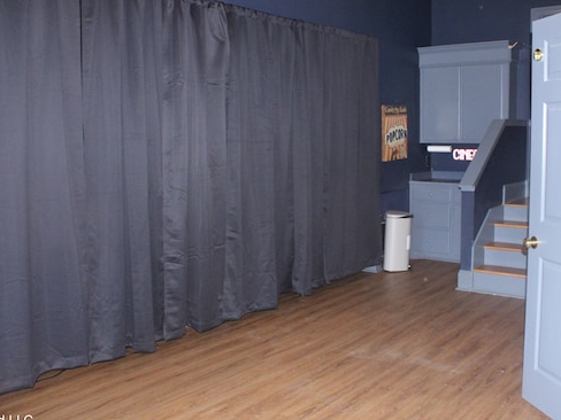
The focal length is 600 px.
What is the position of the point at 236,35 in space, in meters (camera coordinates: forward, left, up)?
(4.39, 0.32, 1.28)

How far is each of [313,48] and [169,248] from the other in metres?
2.26

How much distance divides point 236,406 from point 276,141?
7.67 feet

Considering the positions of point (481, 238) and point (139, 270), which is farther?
point (481, 238)

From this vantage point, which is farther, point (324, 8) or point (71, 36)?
point (324, 8)

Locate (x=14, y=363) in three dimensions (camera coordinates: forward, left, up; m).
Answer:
(3.21, 1.39, -0.80)

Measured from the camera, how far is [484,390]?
3.29 m

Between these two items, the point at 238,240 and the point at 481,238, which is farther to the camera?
the point at 481,238

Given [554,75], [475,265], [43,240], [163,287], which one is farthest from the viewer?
[475,265]

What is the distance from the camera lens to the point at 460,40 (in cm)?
719

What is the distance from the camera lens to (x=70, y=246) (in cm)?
339

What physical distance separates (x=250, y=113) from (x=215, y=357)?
6.04ft

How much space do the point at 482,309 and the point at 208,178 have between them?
2.45 meters

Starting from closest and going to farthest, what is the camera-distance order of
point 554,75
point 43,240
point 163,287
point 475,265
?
point 554,75, point 43,240, point 163,287, point 475,265

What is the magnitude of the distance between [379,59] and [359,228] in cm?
188

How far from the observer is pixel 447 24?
7.28 meters

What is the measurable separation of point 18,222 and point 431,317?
9.87 feet

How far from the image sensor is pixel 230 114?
439 cm

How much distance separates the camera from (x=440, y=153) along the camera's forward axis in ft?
24.1

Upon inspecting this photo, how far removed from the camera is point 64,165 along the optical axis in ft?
11.0

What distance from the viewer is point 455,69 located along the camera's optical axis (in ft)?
22.5

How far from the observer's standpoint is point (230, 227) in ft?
14.6

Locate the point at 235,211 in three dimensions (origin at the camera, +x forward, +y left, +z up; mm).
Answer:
(4428, 333, -12)
